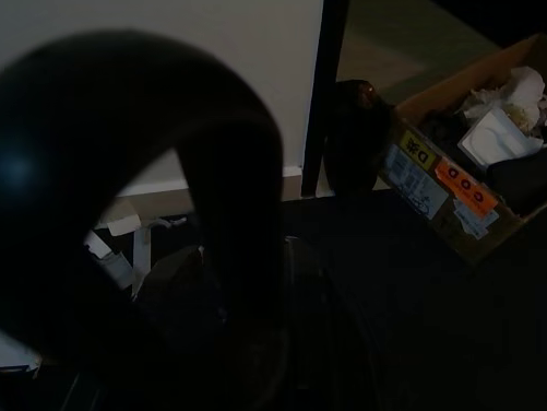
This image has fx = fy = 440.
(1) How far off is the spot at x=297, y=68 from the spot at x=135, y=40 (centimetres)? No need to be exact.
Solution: Around 58 centimeters.
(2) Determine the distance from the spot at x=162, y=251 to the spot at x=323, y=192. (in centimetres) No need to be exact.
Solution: 31 centimeters or so.
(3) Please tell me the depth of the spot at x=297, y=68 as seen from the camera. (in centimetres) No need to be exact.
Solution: I'd estimate 60 centimeters.
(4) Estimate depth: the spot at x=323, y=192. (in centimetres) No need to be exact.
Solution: It's roughly 83 centimeters from the lens.
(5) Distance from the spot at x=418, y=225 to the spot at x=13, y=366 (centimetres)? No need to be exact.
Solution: I get 68 centimeters.
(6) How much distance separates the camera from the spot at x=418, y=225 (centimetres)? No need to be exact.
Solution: Close to 80 centimeters.
